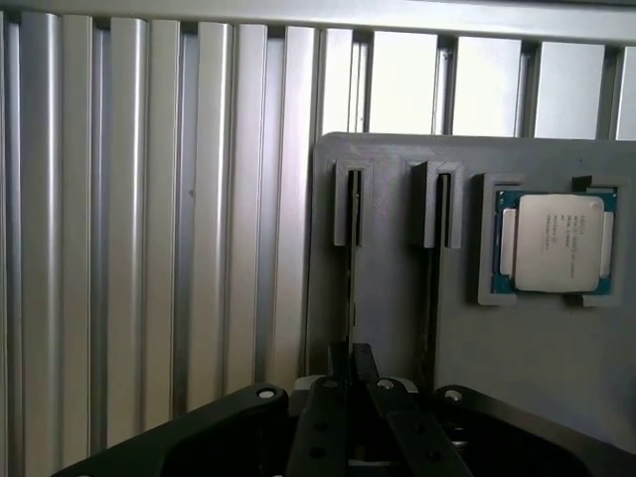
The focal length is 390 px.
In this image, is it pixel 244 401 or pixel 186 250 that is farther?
pixel 186 250

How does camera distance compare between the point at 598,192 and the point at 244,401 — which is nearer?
the point at 244,401

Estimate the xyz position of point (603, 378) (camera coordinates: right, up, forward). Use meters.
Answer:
(0.137, -0.065, 0.185)

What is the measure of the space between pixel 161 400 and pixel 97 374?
34 millimetres

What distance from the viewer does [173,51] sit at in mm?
179

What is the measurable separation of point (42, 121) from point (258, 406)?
0.172 m

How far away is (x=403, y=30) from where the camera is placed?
18.0 centimetres

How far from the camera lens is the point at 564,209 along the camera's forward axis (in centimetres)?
16.5

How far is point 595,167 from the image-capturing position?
17.8cm

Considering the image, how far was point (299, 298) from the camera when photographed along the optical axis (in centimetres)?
18.7

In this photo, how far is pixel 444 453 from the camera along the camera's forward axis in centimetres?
7.4

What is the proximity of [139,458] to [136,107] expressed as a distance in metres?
0.157

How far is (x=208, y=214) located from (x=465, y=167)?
0.396ft

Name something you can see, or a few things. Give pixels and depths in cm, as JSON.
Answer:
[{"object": "ram", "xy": [353, 269], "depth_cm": 16.7}, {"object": "grey holder", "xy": [517, 369], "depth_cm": 18.4}, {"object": "processor", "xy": [554, 243], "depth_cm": 16.6}]

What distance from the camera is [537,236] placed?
0.544 feet

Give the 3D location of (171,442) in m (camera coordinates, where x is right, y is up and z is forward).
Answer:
(-0.030, -0.041, 0.080)

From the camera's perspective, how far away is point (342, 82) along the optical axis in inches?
7.13
